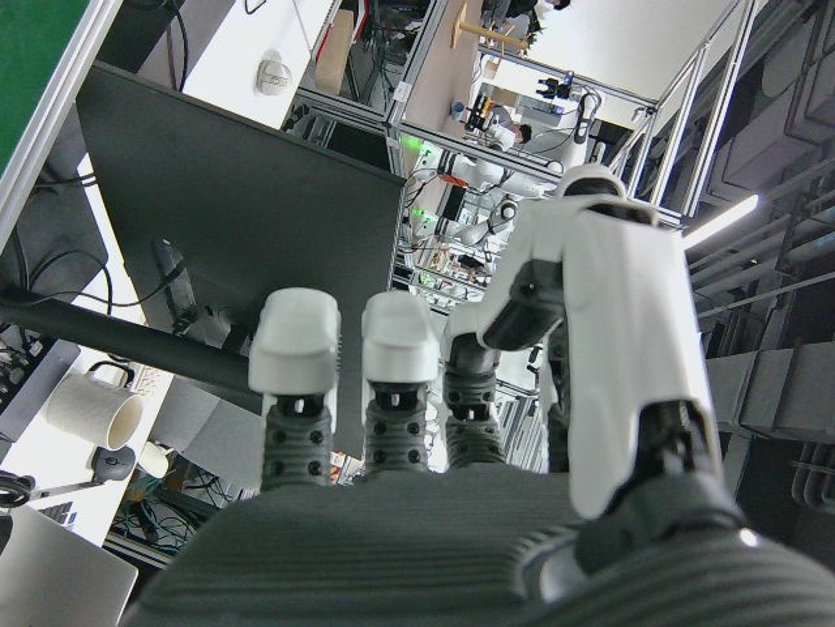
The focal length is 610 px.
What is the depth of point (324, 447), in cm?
21.0
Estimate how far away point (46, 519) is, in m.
0.786
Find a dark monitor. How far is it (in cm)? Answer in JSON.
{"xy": [262, 212], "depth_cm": 54.8}
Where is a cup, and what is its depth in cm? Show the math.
Pixel: (97, 410)
Endpoints: (60, 383), (140, 417)
Size in the image = sqrt((140 - 60)**2 + (417 - 383)**2) = 87 px
Actual size ~ 11.8 cm
Depth = focal length * actual size / size in the image = 610 * 11.8 / 87 = 82.7 cm
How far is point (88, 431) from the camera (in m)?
0.820
